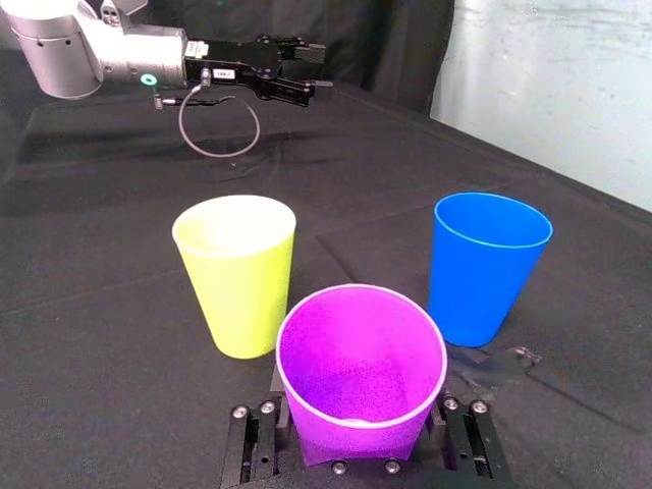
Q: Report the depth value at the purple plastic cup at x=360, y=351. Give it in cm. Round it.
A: 18 cm
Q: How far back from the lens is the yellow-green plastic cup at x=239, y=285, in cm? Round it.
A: 20 cm
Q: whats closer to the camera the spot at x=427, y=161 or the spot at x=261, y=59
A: The spot at x=261, y=59
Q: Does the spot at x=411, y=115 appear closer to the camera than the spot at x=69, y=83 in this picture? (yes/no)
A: No
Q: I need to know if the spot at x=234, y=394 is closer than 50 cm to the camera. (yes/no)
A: Yes
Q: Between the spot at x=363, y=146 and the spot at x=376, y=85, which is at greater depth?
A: The spot at x=376, y=85
